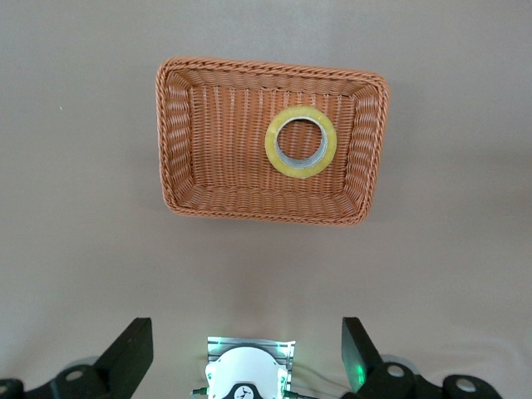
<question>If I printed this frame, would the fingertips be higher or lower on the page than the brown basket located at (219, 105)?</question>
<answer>Lower.</answer>
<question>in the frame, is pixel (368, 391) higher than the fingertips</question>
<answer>No.</answer>
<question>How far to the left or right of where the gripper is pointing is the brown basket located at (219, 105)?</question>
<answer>Left 0.072 m.</answer>
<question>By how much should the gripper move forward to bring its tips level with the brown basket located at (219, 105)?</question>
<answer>0.381 m.</answer>
